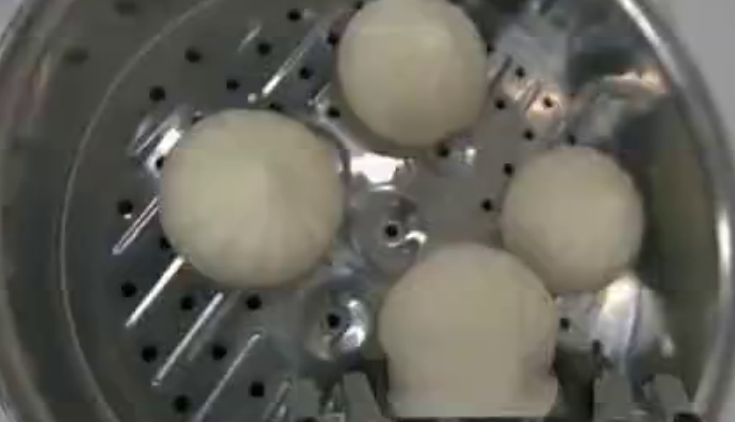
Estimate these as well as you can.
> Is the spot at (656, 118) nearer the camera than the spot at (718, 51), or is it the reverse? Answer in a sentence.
The spot at (656, 118) is closer to the camera.
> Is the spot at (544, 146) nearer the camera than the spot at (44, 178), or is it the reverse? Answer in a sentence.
The spot at (44, 178) is closer to the camera.
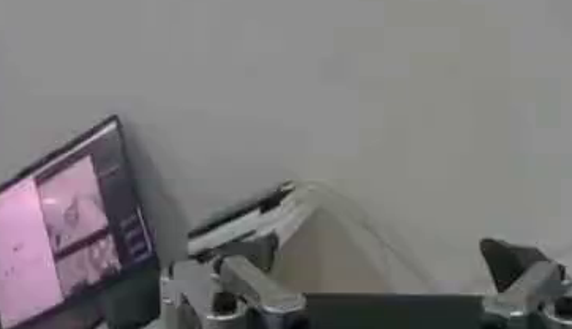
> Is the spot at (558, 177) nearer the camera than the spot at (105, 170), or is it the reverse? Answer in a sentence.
The spot at (558, 177) is closer to the camera.
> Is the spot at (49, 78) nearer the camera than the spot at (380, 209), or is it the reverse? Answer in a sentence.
The spot at (380, 209) is closer to the camera.
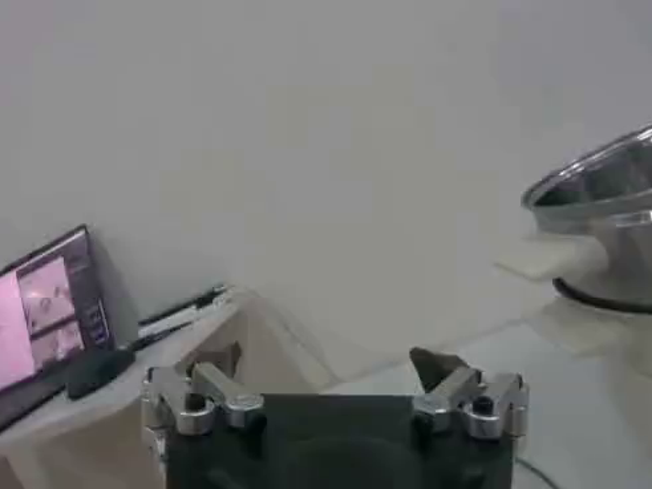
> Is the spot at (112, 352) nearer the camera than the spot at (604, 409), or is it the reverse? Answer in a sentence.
The spot at (604, 409) is closer to the camera.
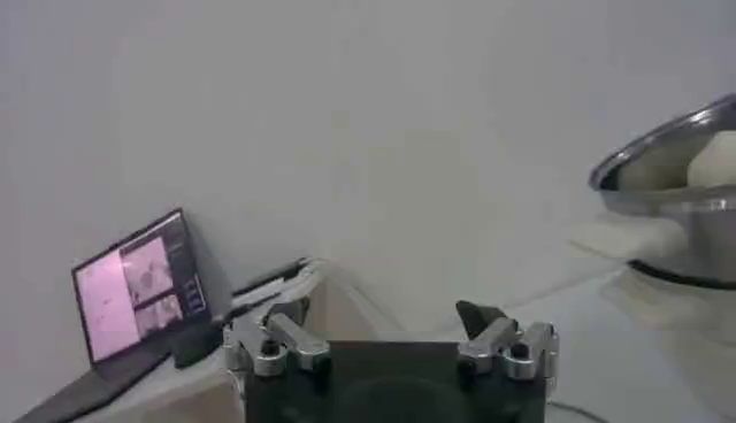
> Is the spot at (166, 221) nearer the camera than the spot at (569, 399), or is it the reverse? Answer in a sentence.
The spot at (569, 399) is closer to the camera.
